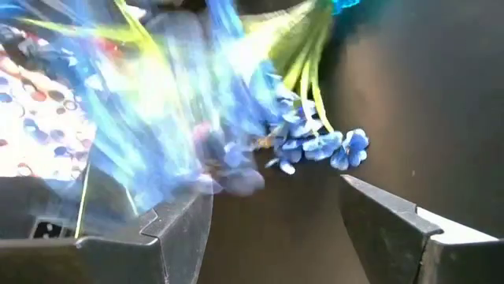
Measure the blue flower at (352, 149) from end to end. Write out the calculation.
Physical span ≈ 3.8 cm
Edges: (340, 170), (364, 132)
Span in the image = √((364 − 340)² + (170 − 132)²) = 45 px
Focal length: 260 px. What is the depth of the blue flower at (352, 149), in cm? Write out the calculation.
Depth = focal length × physical span / span in the image = 260 × 3.8 / 45 = 22.0 cm
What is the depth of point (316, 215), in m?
0.23
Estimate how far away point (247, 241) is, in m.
0.26
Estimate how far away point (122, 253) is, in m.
0.04
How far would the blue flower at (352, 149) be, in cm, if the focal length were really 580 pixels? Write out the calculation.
Depth = focal length × physical span / span in the image = 580 × 3.8 / 45 = 49.0 cm
